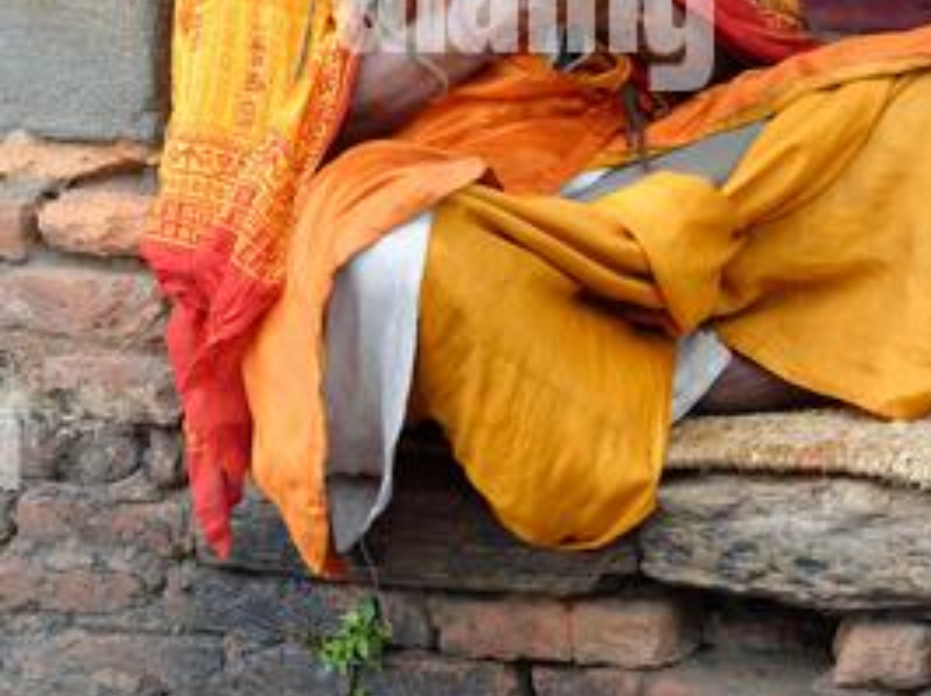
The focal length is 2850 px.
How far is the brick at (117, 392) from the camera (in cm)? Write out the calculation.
Edge pixels: (40, 380), (173, 392)
Real size: about 18.4 cm
Size in the image = sqrt((173 - 40)^2 + (392 - 380)^2) = 134 px
Depth = focal length * real size / size in the image = 2850 * 18.4 / 134 = 391.3 cm
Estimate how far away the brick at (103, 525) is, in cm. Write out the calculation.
Edge pixels: (15, 522), (191, 530)
Real size: about 24.4 cm
Size in the image = sqrt((191 - 15)^2 + (530 - 522)^2) = 176 px
Depth = focal length * real size / size in the image = 2850 * 24.4 / 176 = 395.1 cm
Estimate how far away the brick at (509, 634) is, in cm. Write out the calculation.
Edge pixels: (432, 624), (571, 628)
Real size: about 17.9 cm
Size in the image = sqrt((571 - 432)^2 + (628 - 624)^2) = 139 px
Depth = focal length * real size / size in the image = 2850 * 17.9 / 139 = 367.0 cm
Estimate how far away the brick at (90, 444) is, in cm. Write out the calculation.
Edge pixels: (20, 447), (144, 452)
Real size: about 17.1 cm
Size in the image = sqrt((144 - 20)^2 + (452 - 447)^2) = 124 px
Depth = focal length * real size / size in the image = 2850 * 17.1 / 124 = 393.0 cm
